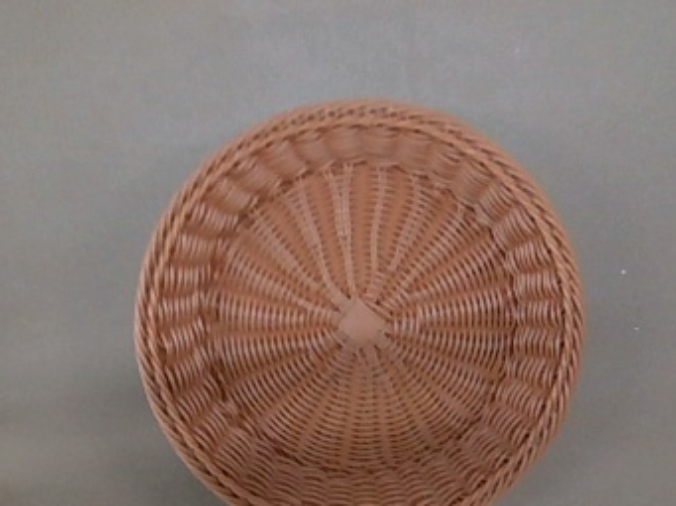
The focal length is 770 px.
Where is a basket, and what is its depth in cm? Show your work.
Location: (361, 316)
Opposite edges: (135, 321), (581, 321)
Size in pixels = 581 − 135 = 446 px
Actual size ≈ 29.1 cm
Depth = focal length × actual size ÷ size in pixels = 770 × 29.1 ÷ 446 = 50.2 cm
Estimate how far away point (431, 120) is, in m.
0.484
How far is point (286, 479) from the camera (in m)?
0.547
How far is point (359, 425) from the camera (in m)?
0.558
